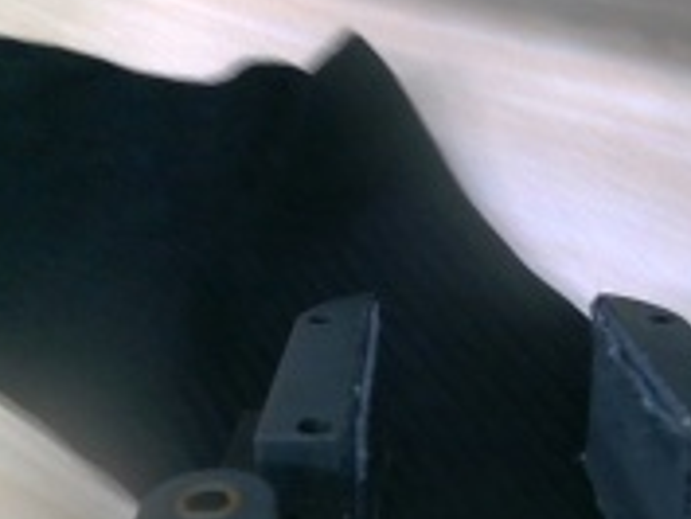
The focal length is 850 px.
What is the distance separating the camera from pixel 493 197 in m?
0.149

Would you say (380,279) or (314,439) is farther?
(380,279)

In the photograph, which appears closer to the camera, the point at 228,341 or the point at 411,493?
the point at 411,493

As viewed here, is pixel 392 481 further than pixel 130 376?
No

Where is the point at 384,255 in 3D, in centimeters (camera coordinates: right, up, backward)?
(0.7, 0.1, -14.1)

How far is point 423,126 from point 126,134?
70 millimetres

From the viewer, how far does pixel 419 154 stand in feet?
0.517

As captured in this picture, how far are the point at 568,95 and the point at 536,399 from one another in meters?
0.069

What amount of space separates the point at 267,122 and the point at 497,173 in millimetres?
51

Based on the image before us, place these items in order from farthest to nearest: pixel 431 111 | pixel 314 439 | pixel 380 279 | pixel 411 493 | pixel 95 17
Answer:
pixel 95 17 → pixel 431 111 → pixel 380 279 → pixel 411 493 → pixel 314 439

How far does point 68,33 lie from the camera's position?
9.10 inches

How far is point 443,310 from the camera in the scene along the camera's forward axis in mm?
126

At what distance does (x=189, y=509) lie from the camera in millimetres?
66

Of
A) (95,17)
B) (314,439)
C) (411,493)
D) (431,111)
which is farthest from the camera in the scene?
(95,17)

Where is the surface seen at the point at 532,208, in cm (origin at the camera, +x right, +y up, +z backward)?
(3.3, 0.9, -14.5)

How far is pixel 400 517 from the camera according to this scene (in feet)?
0.342

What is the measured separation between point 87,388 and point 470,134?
8.4cm

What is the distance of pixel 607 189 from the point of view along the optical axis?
14.1cm

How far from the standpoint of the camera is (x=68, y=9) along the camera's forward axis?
23.7cm

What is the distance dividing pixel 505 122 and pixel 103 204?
86 millimetres

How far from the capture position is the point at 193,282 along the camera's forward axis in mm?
161

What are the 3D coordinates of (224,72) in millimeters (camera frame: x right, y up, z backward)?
(-27, 42, -197)

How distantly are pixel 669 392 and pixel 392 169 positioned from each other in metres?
0.087
